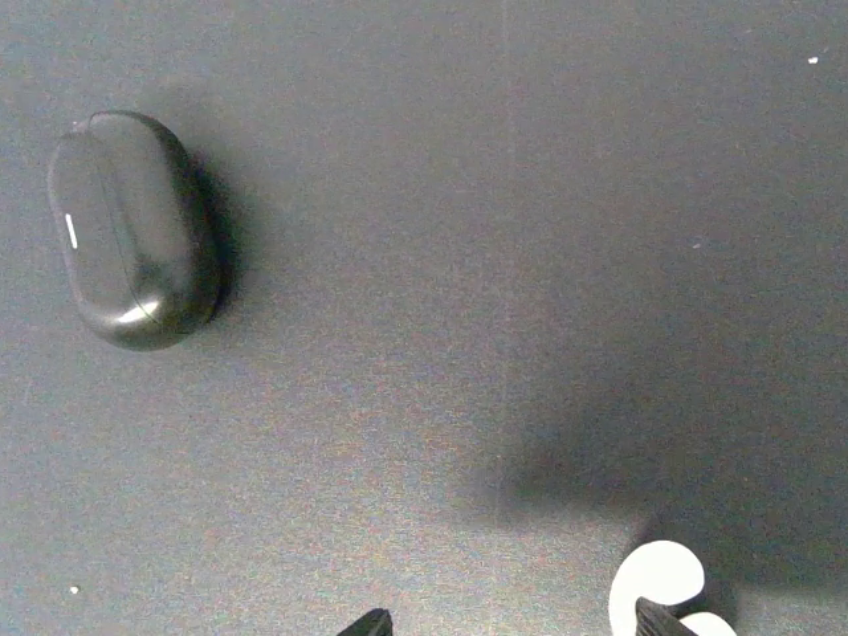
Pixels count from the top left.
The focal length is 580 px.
**Question:** Moving sideways at a steady speed, the small glossy white earbud at [660, 573] would exit the picture slowest by heading which way, right or left?
**Answer:** left

**Question:** Is it true that the small glossy white earbud at [660, 573] is anywhere but the right half of the image?
**Answer:** no

